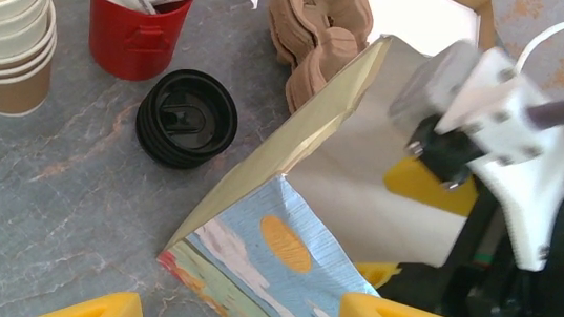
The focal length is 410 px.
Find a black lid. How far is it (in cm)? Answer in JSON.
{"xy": [187, 115], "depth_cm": 40.5}
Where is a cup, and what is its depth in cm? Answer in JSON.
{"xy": [132, 44], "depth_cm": 38.0}
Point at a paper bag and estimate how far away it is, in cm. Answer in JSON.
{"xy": [268, 246], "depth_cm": 19.8}
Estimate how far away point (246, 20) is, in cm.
52.6
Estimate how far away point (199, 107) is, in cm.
41.9
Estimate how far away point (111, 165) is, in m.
0.410
